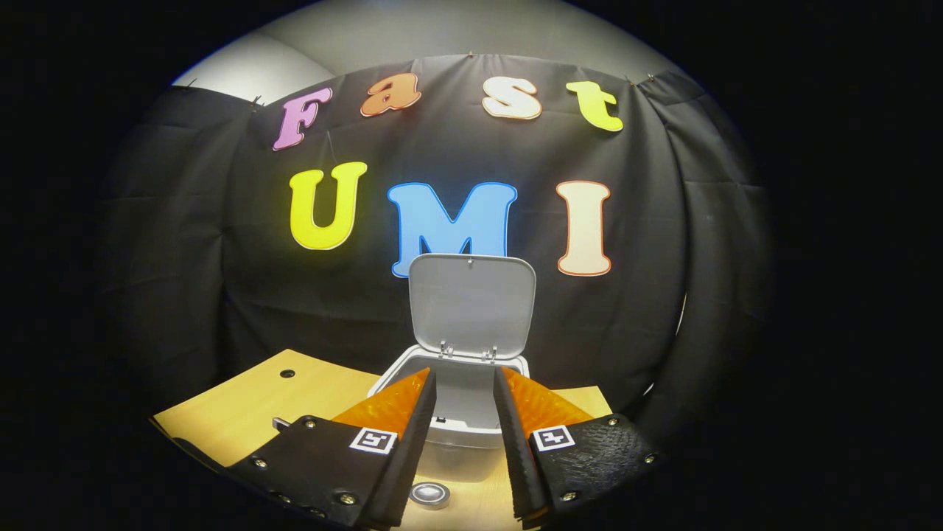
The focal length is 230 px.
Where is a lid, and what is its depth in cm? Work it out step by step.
Position in the image: (473, 290)
Edge pixels: (410, 301), (532, 309)
Size in the image = sqrt((532 - 410)^2 + (309 - 301)^2) = 122 px
Physical size ≈ 19.8 cm
Distance from the camera = focal length * physical size / size in the image = 230 * 19.8 / 122 = 37.3 cm
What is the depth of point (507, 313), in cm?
36.0
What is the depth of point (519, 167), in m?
0.57
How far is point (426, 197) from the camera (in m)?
0.59
